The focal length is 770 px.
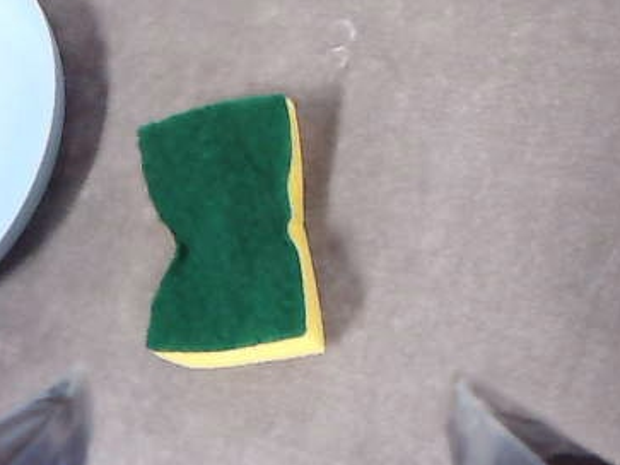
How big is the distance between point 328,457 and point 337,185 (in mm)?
109

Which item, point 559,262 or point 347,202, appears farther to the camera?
point 347,202

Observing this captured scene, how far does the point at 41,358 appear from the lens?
1.154ft

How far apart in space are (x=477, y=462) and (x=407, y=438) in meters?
0.175

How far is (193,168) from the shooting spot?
30.5 centimetres

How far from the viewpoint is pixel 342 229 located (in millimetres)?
316

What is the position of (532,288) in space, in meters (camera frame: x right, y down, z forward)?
(0.081, 0.020, 0.285)

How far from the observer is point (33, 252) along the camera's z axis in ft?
1.206

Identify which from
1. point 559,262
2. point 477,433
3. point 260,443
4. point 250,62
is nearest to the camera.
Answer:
point 477,433

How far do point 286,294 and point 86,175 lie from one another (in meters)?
0.143

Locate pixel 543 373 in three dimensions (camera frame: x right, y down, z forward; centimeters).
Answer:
(8.3, 5.0, 27.7)

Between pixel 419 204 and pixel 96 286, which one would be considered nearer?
pixel 419 204

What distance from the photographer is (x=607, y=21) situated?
29.9 centimetres

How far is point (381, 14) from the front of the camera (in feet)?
1.093

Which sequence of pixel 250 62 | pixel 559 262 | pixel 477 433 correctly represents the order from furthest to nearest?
pixel 250 62 → pixel 559 262 → pixel 477 433

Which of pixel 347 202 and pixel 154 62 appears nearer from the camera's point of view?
pixel 347 202

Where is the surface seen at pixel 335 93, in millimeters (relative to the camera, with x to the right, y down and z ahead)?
(11, -60, 332)

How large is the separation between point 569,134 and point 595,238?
0.041m

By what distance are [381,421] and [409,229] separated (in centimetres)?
7.5

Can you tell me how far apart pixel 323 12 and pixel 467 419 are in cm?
25.6

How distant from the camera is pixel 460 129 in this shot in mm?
309

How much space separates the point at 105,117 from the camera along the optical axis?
0.372 meters

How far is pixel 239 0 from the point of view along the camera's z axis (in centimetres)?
36.1
